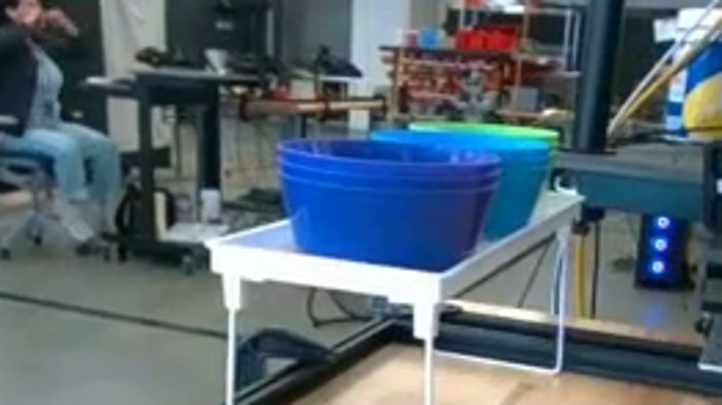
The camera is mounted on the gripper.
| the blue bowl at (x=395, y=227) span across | 4.1 centimetres |
